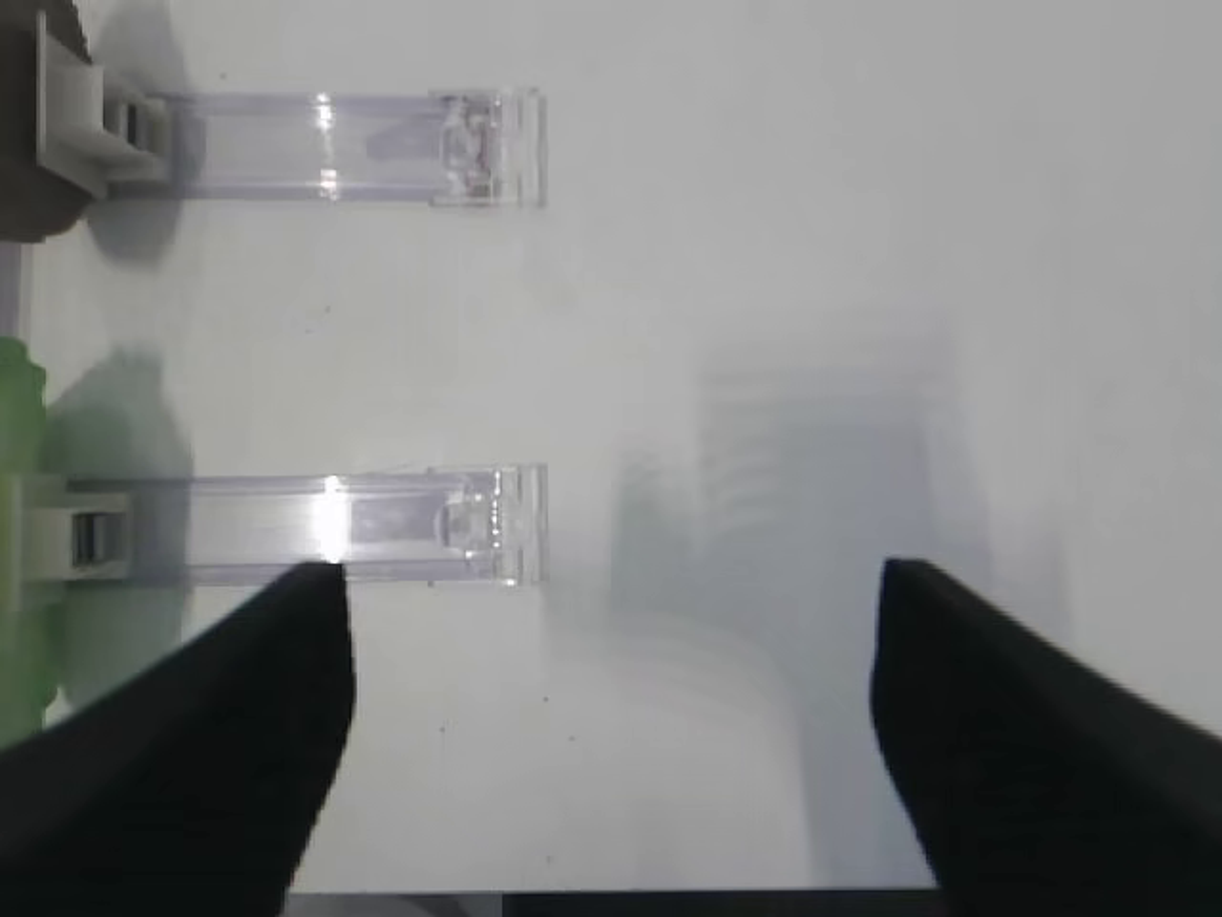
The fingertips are 18.3 cm off the table.
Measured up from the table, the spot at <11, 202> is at 5.3 cm.
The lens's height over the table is 30.6 cm.
